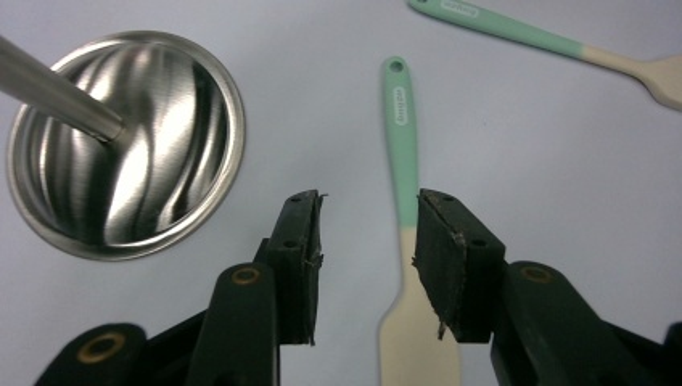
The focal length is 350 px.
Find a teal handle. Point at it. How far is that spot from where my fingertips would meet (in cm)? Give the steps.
Where the fingertips would meet: pixel (371, 199), depth ≈ 11.2 cm
Teal handle: pixel (399, 102), depth ≈ 20.6 cm
Ahead = object depth - fingertip depth = 20.6 - 11.2 = 9.4 cm
Right of the fingertips ≈ 2.5 cm
Down from the fingertips ≈ -5.6 cm
Distance = √(ahead² + right² + down²) = √(9.4² + 2.5² + (-5.6)²) = 11.2 cm
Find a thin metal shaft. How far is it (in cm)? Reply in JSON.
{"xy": [29, 81], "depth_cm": 13.9}
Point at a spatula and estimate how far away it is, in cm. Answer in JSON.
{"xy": [660, 74], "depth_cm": 20.2}
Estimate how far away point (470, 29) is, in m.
0.217
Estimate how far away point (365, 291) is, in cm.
18.7
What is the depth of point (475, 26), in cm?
21.4
